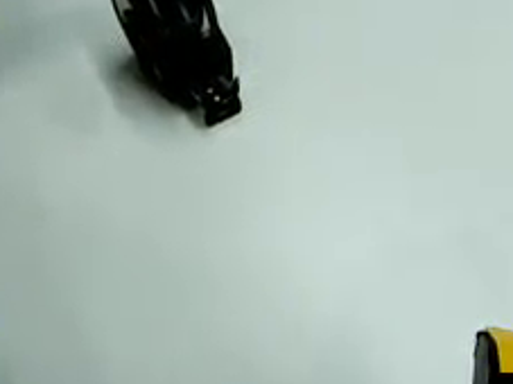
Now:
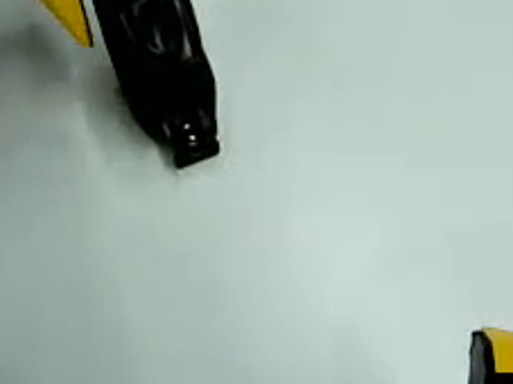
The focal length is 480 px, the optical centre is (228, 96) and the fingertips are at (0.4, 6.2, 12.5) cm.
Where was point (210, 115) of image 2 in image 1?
[230, 78]
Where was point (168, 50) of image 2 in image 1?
[193, 22]
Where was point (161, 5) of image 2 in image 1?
out of view
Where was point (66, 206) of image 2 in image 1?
[92, 187]
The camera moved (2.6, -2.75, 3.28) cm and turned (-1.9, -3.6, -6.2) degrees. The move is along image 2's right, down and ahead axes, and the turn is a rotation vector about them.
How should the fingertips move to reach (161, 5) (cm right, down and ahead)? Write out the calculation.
In image 1: out of view, so can't triangulate
Depth by eye ≈ 22.1 cm
Right of the camera ≈ -3.2 cm
Down from the camera ≈ -4.3 cm
Offset = (right, down, depth) - fingertips = (-3.2, -4.3, 22.1) - (0.4, 6.2, 12.5) = (-3.6, -10.5, 9.6) cm
Between the fingers? no
